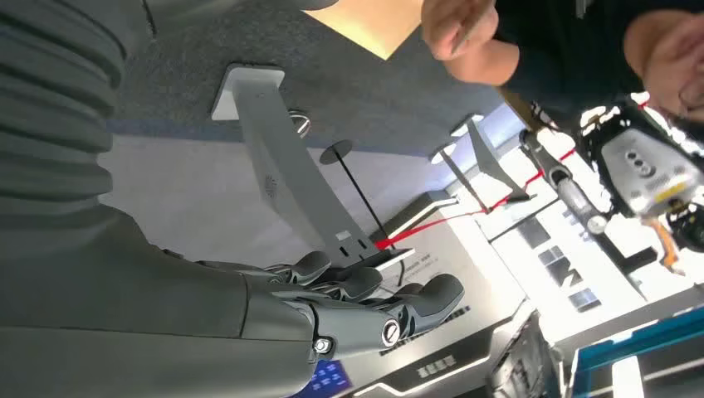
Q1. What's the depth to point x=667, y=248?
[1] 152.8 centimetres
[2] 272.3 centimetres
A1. 1

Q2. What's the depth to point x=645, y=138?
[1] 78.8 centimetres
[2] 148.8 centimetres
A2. 2

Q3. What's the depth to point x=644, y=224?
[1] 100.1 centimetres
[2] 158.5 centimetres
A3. 2

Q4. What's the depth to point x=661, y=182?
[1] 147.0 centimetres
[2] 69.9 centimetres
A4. 1

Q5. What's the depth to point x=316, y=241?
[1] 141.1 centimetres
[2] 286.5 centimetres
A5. 1

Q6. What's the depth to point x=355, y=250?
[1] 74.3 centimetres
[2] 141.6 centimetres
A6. 2

